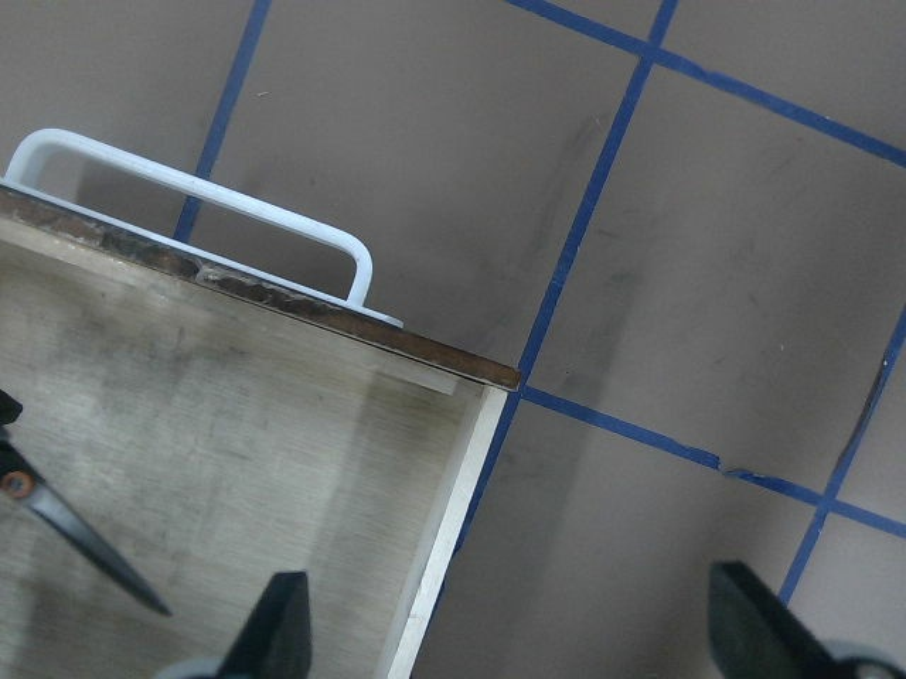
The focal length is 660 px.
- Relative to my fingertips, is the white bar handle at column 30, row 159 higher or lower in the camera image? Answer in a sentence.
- In the camera image, the white bar handle at column 30, row 159 appears higher than the fingertips.
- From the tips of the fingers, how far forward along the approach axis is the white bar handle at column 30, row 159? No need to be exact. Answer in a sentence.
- Along where the gripper points, the separation between its tips and the white bar handle at column 30, row 159 is 14 cm.
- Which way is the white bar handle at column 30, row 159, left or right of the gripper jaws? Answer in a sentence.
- Relative to my fingers, the white bar handle at column 30, row 159 is on my left.
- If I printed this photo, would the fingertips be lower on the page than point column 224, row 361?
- Yes.
